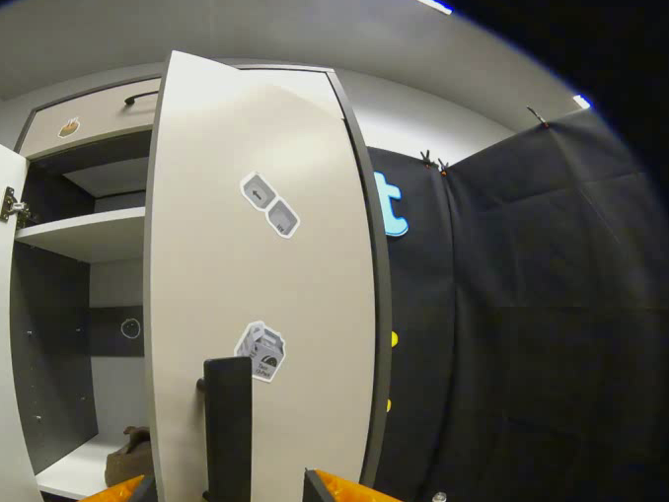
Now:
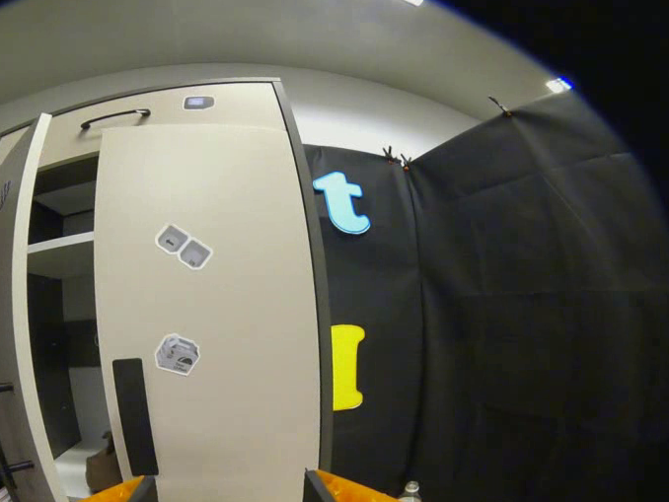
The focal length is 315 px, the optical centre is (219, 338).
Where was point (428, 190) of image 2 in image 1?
[465, 197]
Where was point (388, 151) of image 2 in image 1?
[426, 155]
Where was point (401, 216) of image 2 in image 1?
[437, 221]
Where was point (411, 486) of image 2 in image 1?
[439, 498]
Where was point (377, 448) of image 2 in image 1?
[400, 456]
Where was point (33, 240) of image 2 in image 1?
[60, 216]
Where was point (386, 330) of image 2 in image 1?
[418, 337]
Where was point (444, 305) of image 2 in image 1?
[477, 314]
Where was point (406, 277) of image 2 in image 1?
[440, 283]
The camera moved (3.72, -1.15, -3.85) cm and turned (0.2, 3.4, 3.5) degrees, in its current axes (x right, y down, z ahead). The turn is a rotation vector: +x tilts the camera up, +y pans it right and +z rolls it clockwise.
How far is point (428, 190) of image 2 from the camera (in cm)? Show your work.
In image 1: (465, 197)
Lens distortion: too large to triangulate
Depth ~ 94.5 cm
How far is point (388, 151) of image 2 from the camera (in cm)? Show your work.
In image 1: (426, 155)
Lens distortion: too large to triangulate
Depth ~ 105.8 cm
